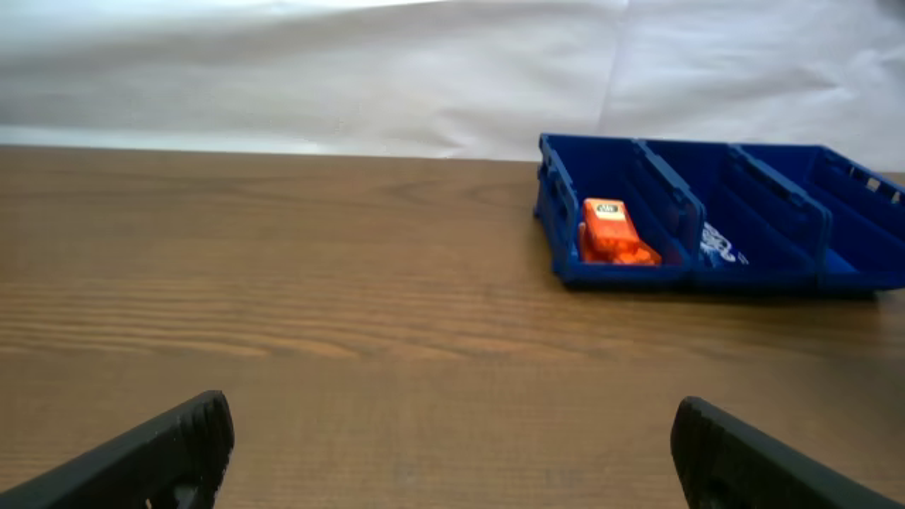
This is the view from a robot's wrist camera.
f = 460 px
(1) Measure how far the orange candy at (x=614, y=232) is from the gripper's fingertips. (Unit: centimeters)
Solution: It's 32.0 cm.
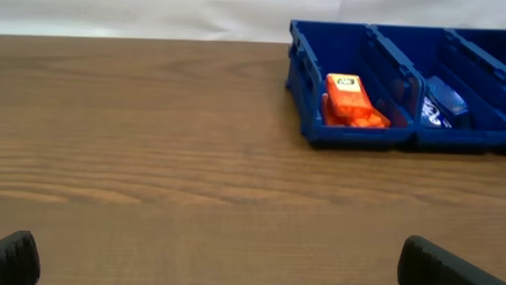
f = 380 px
(2) Measure how far the tray at (x=427, y=137) is from the gripper's fingertips. (Unit: centimeters)
Solution: It's 33.8 cm.
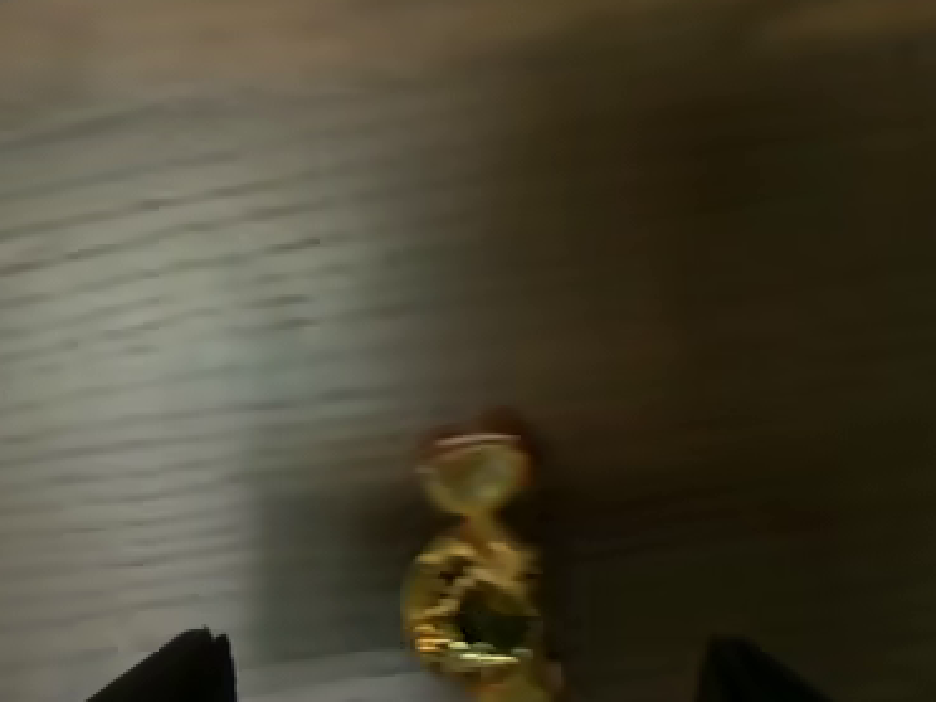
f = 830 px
(3) Measure how far the loose gold candy at (x=481, y=612) is from the gripper's fingertips. (Unit: centimeters)
Solution: It's 1.4 cm.
